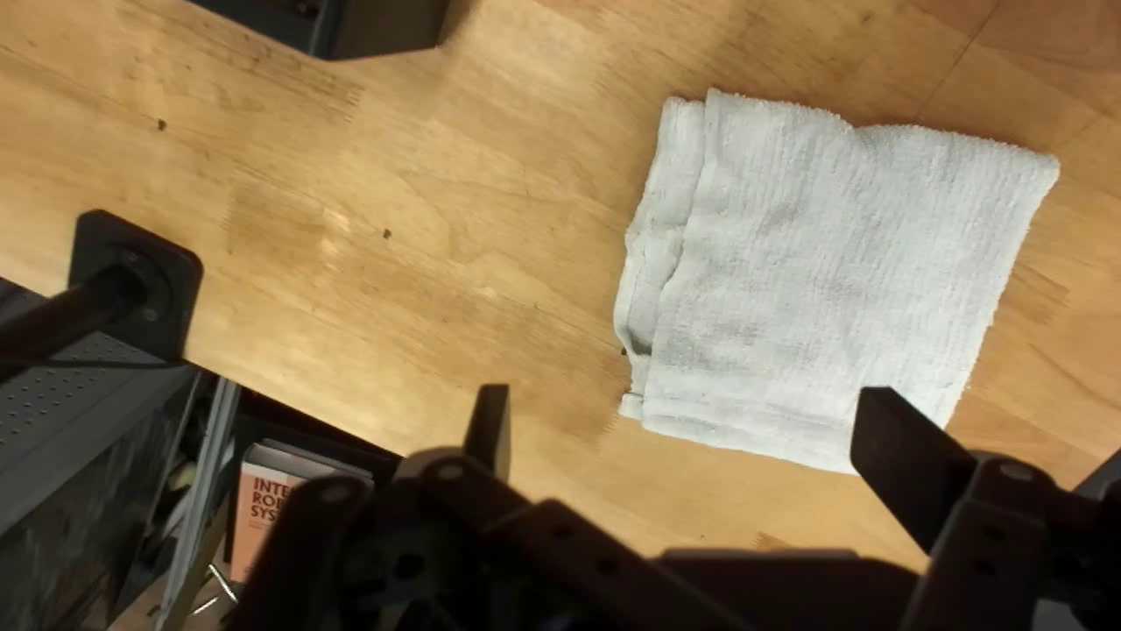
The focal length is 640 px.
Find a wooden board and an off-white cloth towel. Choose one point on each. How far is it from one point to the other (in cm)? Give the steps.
Wooden board: pixel (395, 194), depth ≈ 37.1 cm
Off-white cloth towel: pixel (827, 233), depth ≈ 33.9 cm
Gap in the image plane ≈ 23.8 cm
Depth gap = 37.1 - 33.9 = 3.2 cm
Total distance = √(gap in the image plane² + depth gap²) = √(23.8² + 3.2²) = 24.0 cm
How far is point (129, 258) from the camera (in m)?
0.392
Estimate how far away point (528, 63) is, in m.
0.334
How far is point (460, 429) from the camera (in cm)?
43.8
